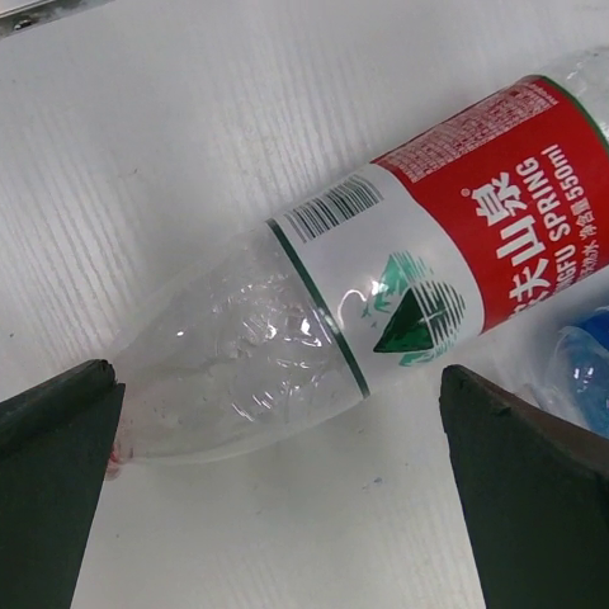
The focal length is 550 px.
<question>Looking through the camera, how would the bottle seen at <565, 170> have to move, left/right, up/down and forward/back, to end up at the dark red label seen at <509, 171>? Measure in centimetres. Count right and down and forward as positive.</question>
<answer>(-1.5, +0.1, +0.0)</answer>
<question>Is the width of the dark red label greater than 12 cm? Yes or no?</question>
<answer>No</answer>
